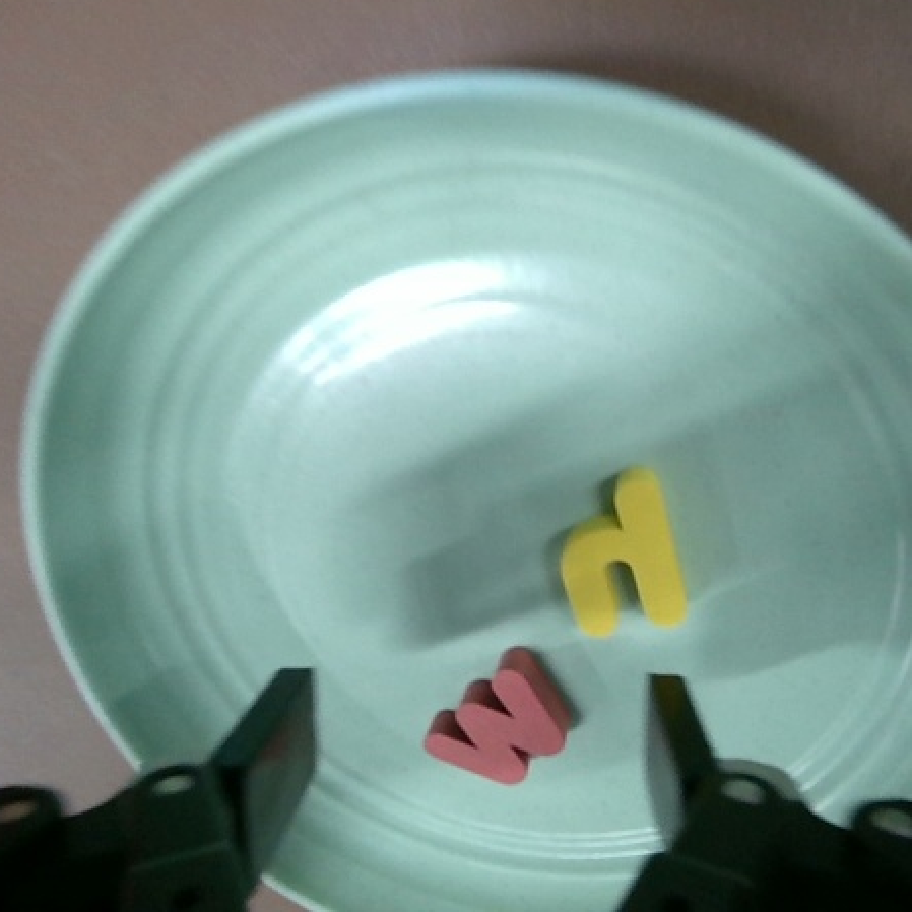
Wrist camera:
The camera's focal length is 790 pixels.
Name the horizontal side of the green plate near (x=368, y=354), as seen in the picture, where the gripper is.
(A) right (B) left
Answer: A
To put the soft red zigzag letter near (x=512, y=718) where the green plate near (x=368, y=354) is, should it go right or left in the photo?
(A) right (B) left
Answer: B
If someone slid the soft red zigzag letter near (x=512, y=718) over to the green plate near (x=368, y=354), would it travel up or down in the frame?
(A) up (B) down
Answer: A
